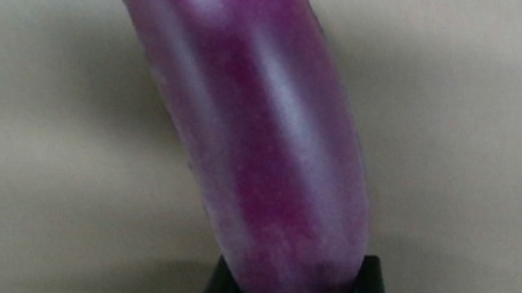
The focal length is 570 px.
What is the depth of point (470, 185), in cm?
17.4
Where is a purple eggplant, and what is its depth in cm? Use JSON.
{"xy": [223, 21], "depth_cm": 11.1}
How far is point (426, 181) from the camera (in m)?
0.170
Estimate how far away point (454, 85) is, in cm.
16.7
